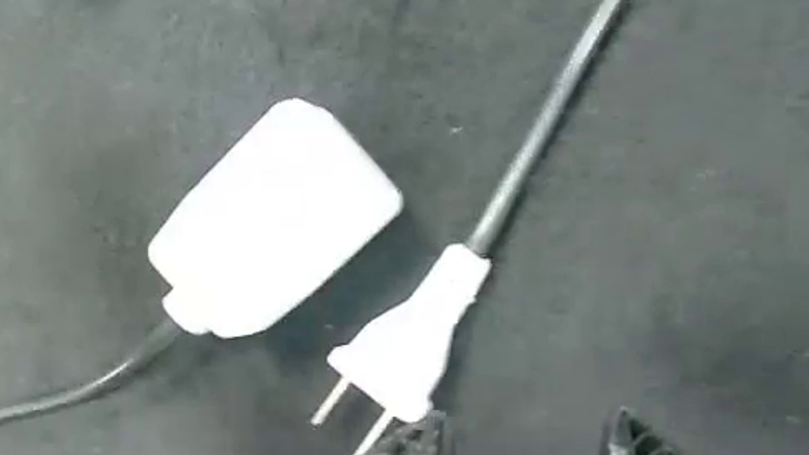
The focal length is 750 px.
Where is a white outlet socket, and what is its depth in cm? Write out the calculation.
Pixel: (272, 215)
Opposite edges: (169, 313), (355, 142)
Apparent span = √((355 - 169)² + (313 - 142)²) = 253 px
Physical span ≈ 5.6 cm
Depth = focal length × physical span / apparent span = 750 × 5.6 / 253 = 16.6 cm
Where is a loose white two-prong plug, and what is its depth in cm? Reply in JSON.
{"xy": [402, 342], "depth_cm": 16.6}
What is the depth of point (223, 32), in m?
0.176
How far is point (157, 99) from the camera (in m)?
0.181
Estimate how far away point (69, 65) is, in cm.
18.4
